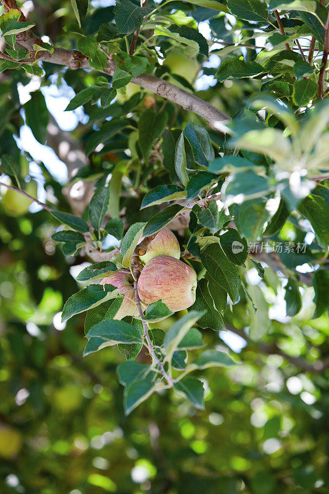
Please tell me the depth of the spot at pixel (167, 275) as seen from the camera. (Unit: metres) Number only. 0.747
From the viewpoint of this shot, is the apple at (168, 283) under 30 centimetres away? No.
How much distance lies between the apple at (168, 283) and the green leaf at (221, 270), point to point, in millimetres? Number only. 87
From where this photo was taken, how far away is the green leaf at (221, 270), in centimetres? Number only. 79.9
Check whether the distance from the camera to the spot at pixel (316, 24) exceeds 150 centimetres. No.
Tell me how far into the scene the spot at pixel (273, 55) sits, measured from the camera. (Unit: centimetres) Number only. 79.8
